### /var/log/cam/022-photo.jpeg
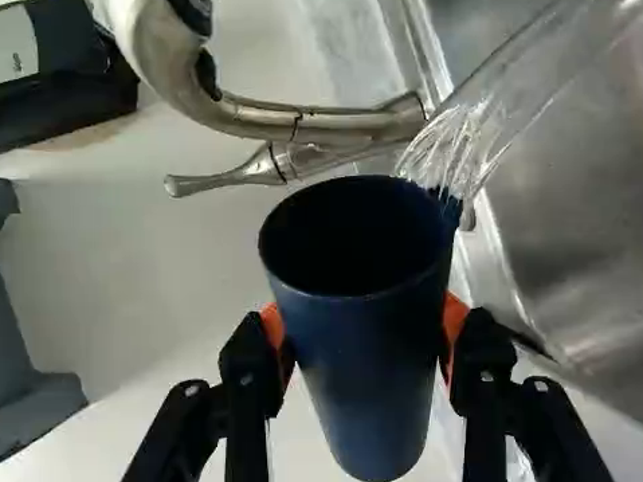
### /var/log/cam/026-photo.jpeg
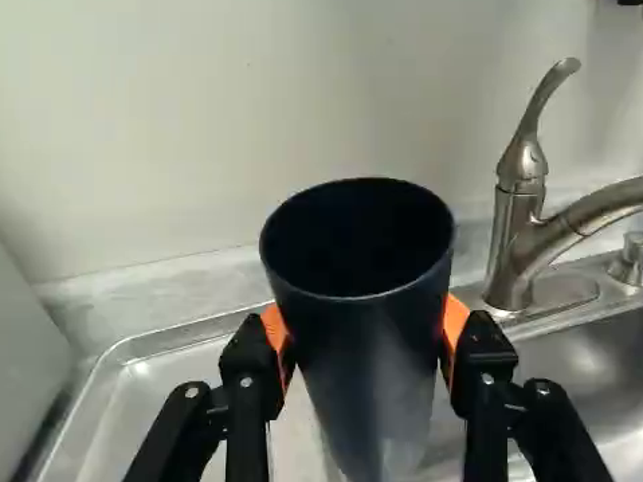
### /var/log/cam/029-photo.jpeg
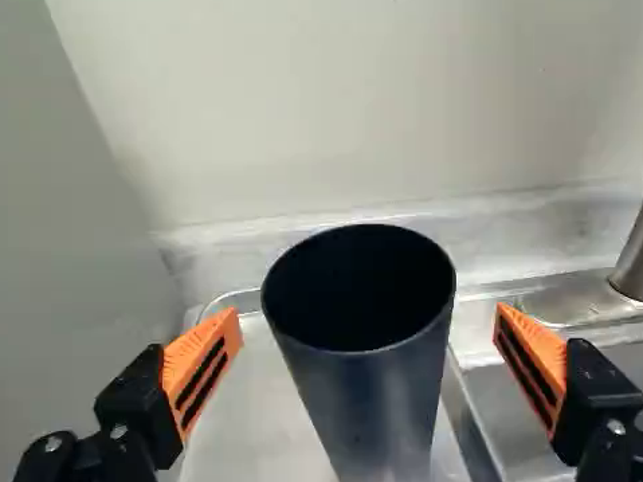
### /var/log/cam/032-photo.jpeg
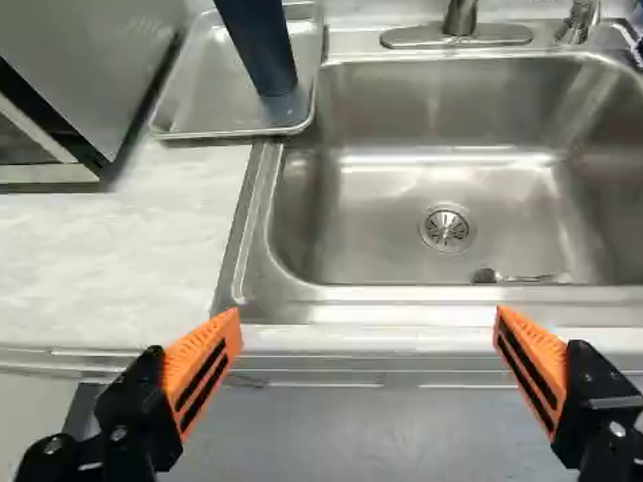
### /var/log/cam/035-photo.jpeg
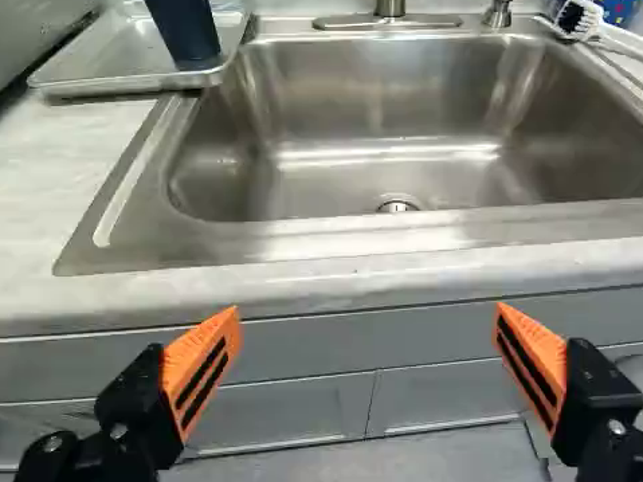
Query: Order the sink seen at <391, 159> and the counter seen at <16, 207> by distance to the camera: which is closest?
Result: The counter
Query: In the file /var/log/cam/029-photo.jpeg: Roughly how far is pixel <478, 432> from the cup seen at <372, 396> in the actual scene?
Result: 5.7 inches
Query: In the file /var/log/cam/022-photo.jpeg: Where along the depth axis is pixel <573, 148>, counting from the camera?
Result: 10.3 inches
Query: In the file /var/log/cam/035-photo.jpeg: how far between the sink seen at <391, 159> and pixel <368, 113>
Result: 3.9 inches
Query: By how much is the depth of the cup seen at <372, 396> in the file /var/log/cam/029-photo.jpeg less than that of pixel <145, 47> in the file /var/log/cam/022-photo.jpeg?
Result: 1.2 inches
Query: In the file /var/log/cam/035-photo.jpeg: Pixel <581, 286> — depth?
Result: 9.3 inches
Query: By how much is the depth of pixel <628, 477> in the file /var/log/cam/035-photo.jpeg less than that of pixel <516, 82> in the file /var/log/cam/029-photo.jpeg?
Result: 8.6 inches
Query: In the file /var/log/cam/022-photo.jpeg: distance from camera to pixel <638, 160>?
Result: 9.8 inches
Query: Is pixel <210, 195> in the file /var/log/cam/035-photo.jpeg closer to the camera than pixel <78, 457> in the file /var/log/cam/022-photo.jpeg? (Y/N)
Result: Y
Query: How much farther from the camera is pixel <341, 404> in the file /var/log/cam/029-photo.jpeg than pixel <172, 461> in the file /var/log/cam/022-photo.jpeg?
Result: 1.2 inches
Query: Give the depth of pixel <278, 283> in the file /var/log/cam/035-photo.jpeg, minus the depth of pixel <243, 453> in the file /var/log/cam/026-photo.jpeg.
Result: 5.3 inches
